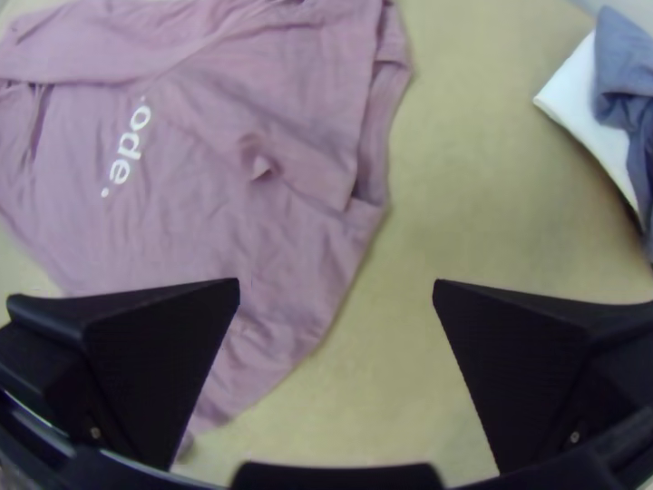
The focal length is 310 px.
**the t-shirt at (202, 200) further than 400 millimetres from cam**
no

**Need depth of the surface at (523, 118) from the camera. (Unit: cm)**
It's 22 centimetres away.

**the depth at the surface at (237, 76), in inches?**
Roughly 8 inches.

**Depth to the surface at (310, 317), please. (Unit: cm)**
Somewhere near 21 centimetres.

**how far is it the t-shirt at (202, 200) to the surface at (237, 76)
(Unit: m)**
0.10 metres or so.

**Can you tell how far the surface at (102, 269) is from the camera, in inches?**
Depth: 8 inches.

